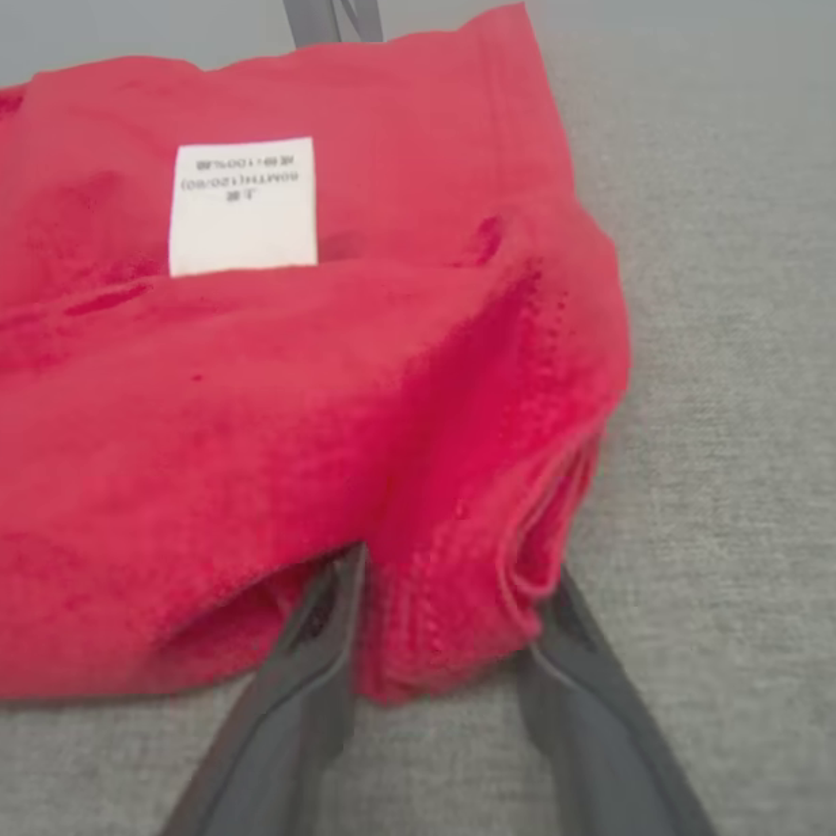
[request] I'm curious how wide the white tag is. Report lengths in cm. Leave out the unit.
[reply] 3
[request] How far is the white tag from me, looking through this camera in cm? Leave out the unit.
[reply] 13
